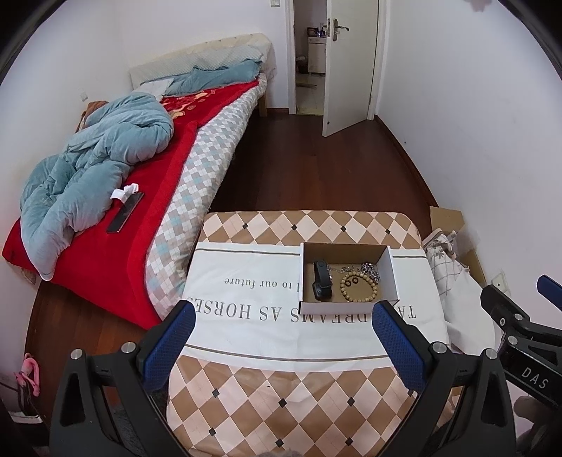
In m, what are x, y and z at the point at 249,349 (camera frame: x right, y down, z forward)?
(-0.061, 0.204, 0.355)

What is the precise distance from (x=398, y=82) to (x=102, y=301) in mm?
2376

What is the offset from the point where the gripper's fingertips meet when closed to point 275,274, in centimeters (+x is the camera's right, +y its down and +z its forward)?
(-1.5, 4.0, 32.0)

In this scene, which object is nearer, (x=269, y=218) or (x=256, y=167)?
(x=269, y=218)

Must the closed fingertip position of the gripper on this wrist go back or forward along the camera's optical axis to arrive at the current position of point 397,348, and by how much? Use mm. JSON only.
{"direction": "back", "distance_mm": 51}

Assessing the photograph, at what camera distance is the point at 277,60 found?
61.41 inches

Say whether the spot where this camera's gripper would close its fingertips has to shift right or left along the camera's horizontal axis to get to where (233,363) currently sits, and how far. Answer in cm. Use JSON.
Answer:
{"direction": "left", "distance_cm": 8.9}

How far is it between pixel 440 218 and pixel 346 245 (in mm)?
746

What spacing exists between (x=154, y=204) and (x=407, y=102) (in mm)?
1824

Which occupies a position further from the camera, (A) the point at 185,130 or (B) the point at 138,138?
(A) the point at 185,130

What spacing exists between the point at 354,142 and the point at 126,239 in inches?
70.26

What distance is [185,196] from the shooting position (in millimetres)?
589

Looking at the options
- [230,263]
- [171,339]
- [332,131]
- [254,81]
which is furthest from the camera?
[332,131]

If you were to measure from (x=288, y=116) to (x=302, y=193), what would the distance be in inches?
49.58

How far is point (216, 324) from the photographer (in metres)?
0.384

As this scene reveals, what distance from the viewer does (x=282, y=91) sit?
1846 mm

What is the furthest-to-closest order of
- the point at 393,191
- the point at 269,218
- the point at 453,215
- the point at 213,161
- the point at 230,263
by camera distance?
the point at 393,191
the point at 453,215
the point at 213,161
the point at 269,218
the point at 230,263

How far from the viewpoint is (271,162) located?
1.467 m

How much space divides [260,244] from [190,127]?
2.148 ft

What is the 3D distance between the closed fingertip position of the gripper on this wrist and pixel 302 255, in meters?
0.264

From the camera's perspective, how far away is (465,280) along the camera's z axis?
65.4 cm

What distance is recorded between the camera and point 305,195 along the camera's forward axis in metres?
1.248

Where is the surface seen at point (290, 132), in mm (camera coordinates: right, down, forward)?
(71, -942, 1759)

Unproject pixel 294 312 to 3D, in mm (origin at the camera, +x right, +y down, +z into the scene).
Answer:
(22, 142, 398)

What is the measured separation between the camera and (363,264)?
447 millimetres

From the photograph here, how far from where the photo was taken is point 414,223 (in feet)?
3.654

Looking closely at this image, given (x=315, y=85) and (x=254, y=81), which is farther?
(x=315, y=85)
